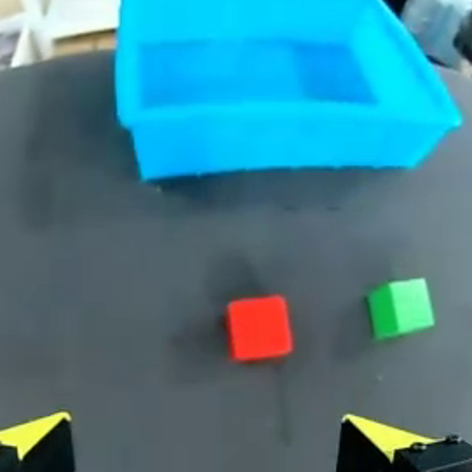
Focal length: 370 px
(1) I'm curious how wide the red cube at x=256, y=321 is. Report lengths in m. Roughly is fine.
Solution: 0.03 m
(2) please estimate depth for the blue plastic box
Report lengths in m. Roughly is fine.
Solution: 0.28 m
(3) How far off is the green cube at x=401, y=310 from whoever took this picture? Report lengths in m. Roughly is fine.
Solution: 0.20 m
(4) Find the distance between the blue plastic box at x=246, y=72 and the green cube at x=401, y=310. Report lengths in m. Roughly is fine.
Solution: 0.23 m
